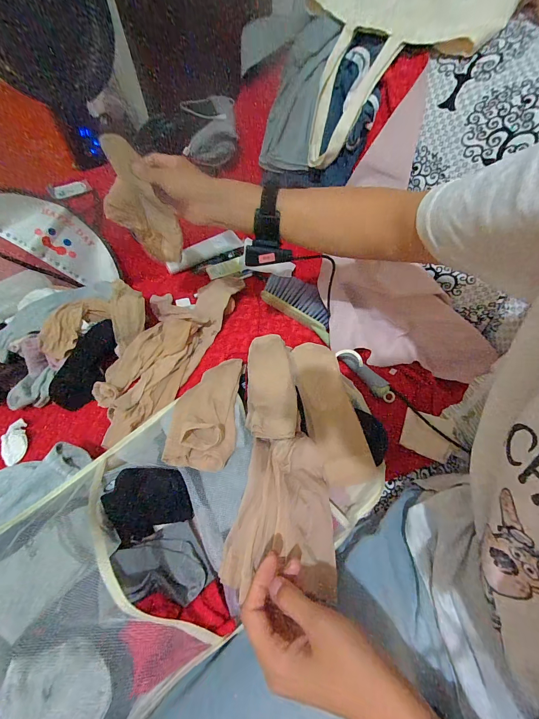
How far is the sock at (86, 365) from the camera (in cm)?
57.9
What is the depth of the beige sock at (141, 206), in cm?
46.9
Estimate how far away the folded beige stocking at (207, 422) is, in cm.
47.1
